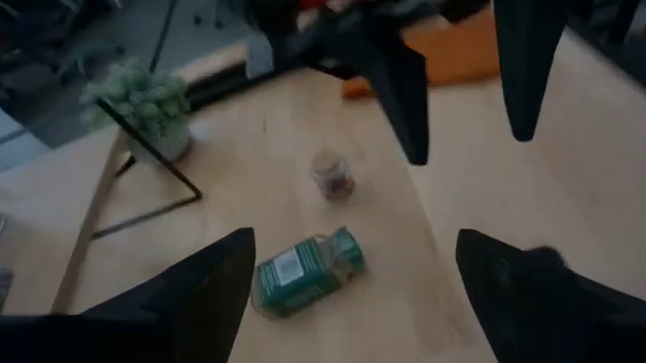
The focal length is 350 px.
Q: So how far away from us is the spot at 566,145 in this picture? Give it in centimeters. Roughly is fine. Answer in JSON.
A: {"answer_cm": 33}
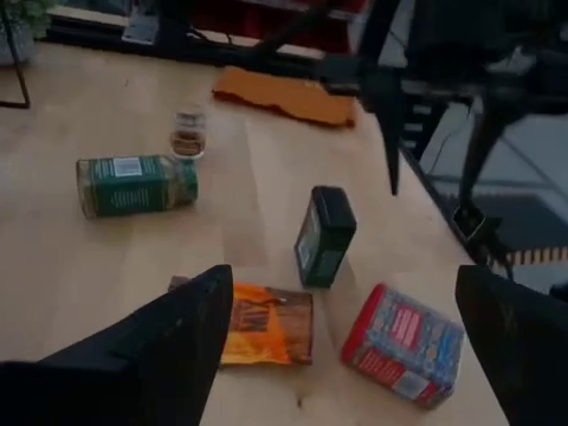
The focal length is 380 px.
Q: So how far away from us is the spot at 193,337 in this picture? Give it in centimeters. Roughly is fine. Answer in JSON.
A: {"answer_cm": 8}
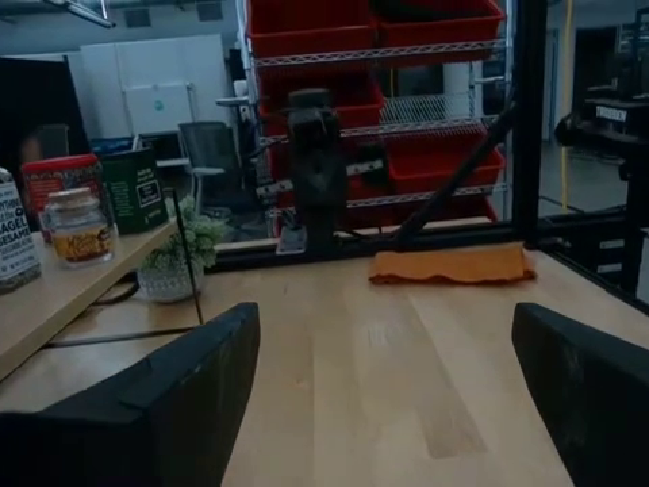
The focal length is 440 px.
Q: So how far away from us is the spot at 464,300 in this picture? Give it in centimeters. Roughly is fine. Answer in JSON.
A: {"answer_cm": 56}
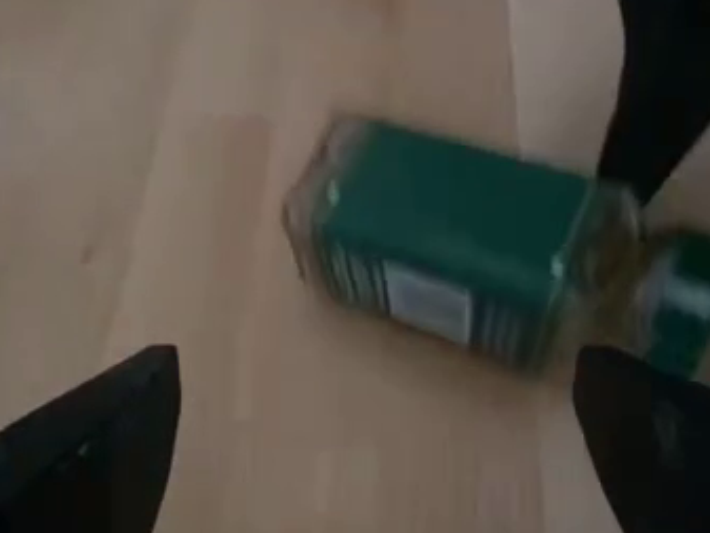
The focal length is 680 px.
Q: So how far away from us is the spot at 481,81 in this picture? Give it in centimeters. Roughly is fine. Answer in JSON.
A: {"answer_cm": 25}
